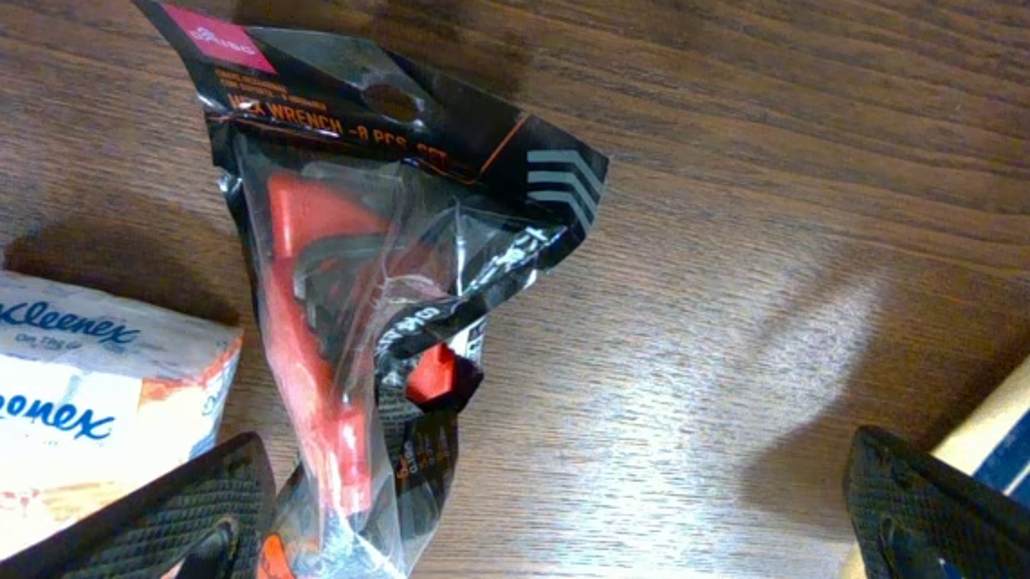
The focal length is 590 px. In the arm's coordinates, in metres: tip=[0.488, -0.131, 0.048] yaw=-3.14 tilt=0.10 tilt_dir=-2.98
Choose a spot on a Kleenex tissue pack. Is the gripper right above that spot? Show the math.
Kleenex tissue pack: pixel (92, 388)
Where the gripper would land: (537, 300)
Error right in the image ~ -0.088 m
Error up in the image ~ -0.001 m
Image right, in the arm's axes = (cos(yaw), sin(yaw)) = (cos(-3.14), sin(-3.14)) = (-1.000, -0.002)
Image up, in the arm's axes = (-sin(yaw), cos(yaw)) = (0.002, -1.000)
Move = error right * image right + error up * image up = -0.088 * (-1.000, -0.002) + (-0.001) * (0.002, -1.000) = (0.088, 0.001) m
New position = tip + move = (0.488, -0.131) + (0.088, 0.001) = (0.576, -0.130) m
Distance to move = sqrt(0.088**2 + 0.001**2) = 0.088 m
Lined up (within 0.02 m)? 0.088 >= 0.02, so no
